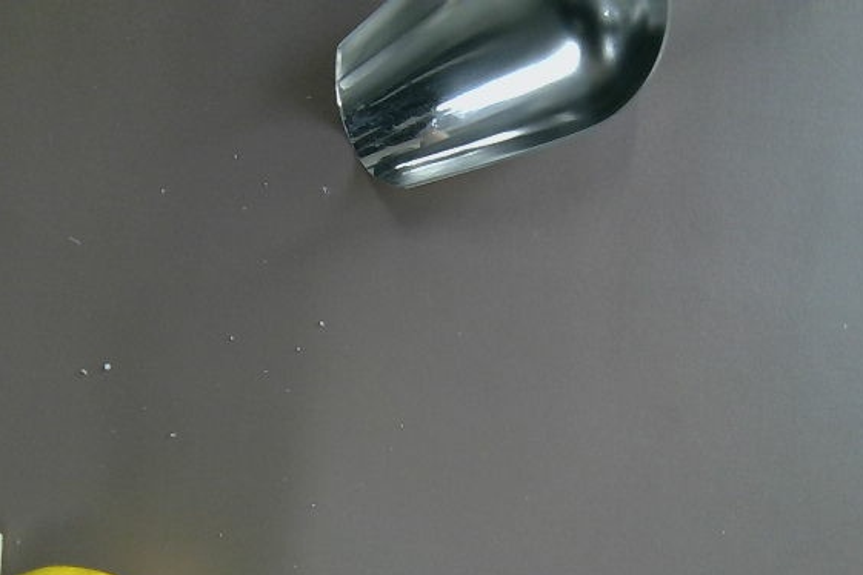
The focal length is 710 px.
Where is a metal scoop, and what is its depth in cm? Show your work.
Pixel: (451, 85)
Opposite edges: (337, 93), (634, 93)
Apparent span = 634 - 337 = 297 px
Actual span: about 13.1 cm
Depth = focal length * actual span / apparent span = 710 * 13.1 / 297 = 31.3 cm
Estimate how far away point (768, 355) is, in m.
0.344
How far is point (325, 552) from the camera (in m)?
0.344
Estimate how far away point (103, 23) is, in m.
0.330
